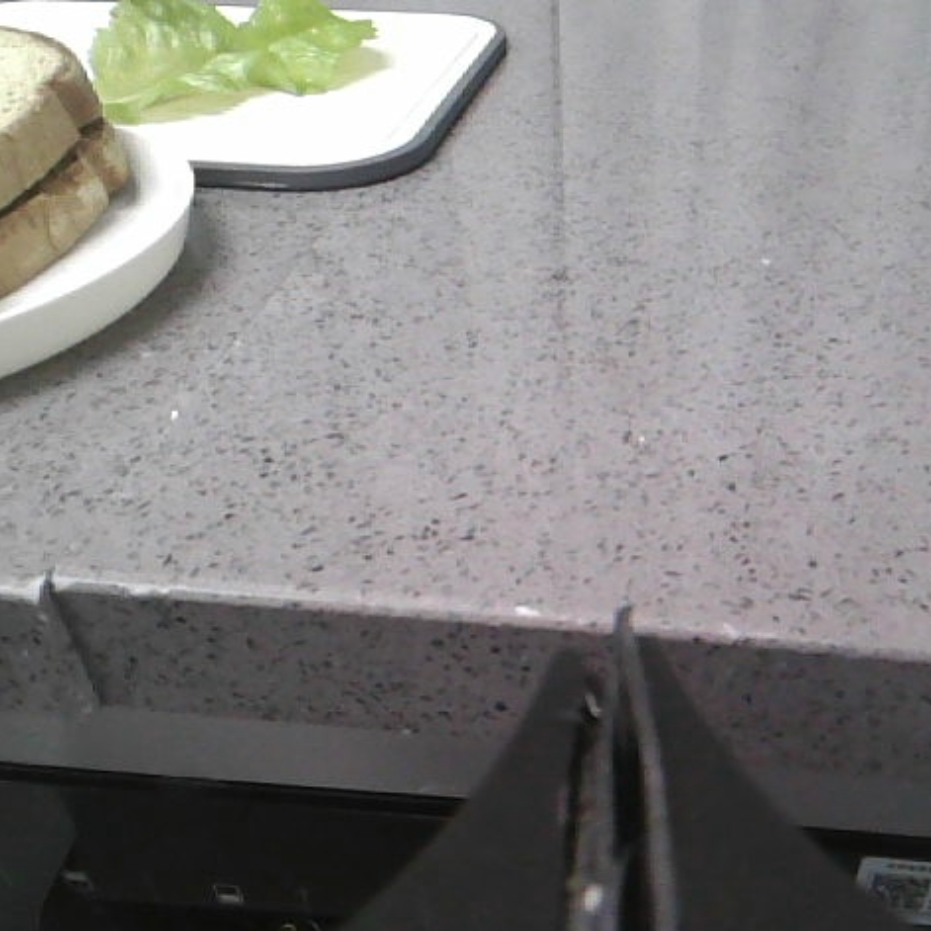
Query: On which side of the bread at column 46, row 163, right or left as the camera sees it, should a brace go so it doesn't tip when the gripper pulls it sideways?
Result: right
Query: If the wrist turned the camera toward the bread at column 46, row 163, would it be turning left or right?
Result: left
